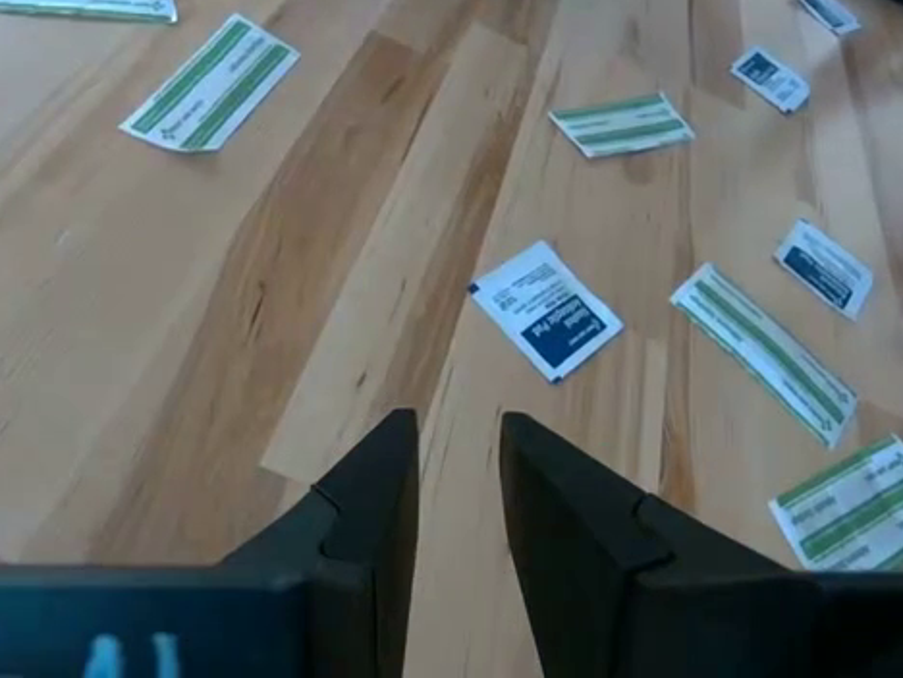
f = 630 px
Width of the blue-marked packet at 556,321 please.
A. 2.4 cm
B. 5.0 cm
B
